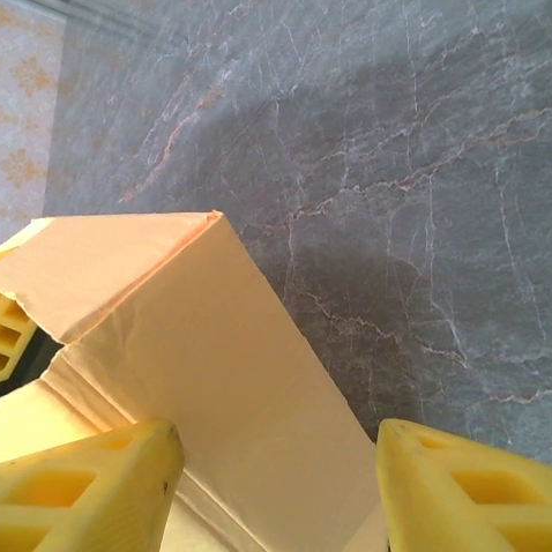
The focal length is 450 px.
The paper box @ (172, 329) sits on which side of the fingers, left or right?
Left
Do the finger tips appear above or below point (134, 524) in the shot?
Above
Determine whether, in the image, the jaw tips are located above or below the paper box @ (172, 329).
Below
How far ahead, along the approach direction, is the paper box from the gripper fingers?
1.0 centimeters
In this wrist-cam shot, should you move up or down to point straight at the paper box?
Up
